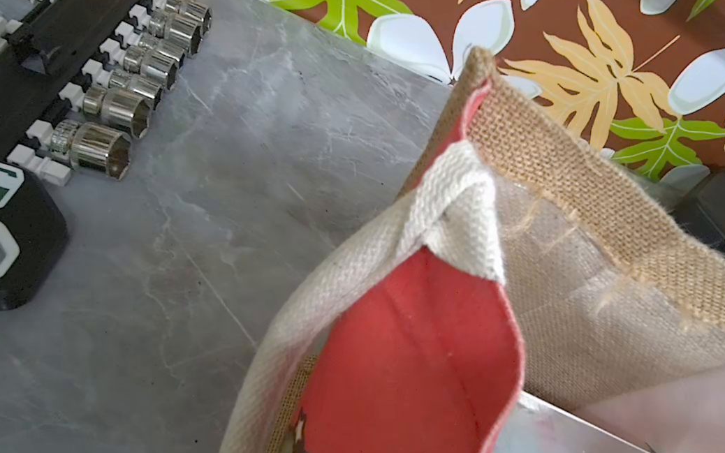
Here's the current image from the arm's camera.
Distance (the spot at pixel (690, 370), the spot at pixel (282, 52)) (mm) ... 432
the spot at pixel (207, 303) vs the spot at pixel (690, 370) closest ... spot at pixel (690, 370)
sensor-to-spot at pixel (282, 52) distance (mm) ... 490
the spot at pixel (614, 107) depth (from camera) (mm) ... 602
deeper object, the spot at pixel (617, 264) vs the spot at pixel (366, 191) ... spot at pixel (366, 191)
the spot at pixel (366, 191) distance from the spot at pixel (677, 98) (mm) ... 468
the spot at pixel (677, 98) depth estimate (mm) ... 579
